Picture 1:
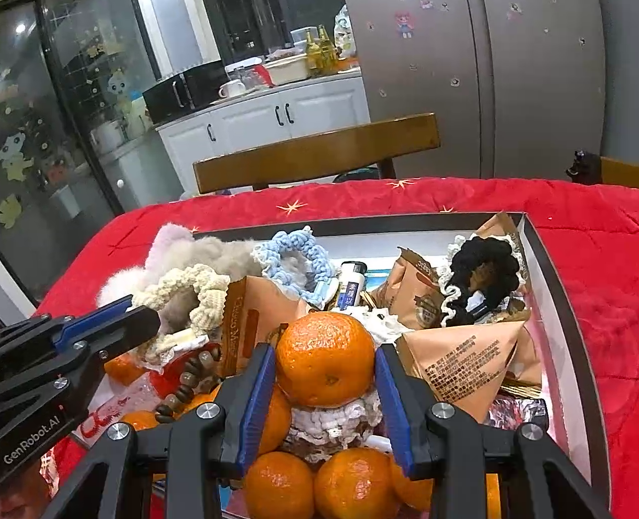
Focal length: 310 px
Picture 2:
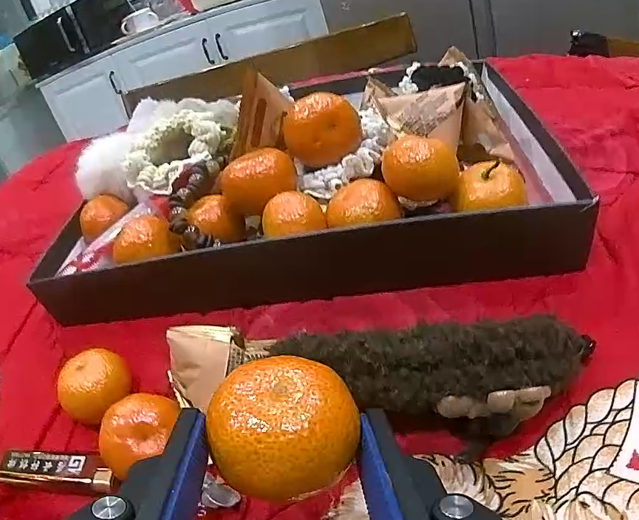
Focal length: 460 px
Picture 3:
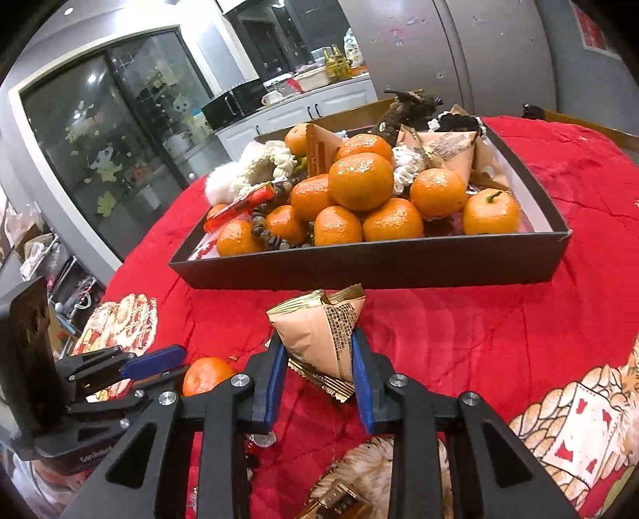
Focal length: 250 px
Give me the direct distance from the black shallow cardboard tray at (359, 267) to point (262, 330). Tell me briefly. That's roughly 7.9cm.
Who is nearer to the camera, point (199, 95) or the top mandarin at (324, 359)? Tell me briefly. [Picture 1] The top mandarin at (324, 359) is closer to the camera.
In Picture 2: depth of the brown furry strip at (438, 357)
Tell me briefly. The camera is 14.2cm from the brown furry strip at (438, 357).
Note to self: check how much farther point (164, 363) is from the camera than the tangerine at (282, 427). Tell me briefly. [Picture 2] My estimate is 11.5cm.
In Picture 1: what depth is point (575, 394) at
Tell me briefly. I'd say 10.4cm.
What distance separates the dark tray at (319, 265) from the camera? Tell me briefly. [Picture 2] Depth: 20.7cm.
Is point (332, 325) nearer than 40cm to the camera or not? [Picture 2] yes
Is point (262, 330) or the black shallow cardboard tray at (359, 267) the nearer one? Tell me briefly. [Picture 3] That's the black shallow cardboard tray at (359, 267).
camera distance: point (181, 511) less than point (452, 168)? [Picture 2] yes
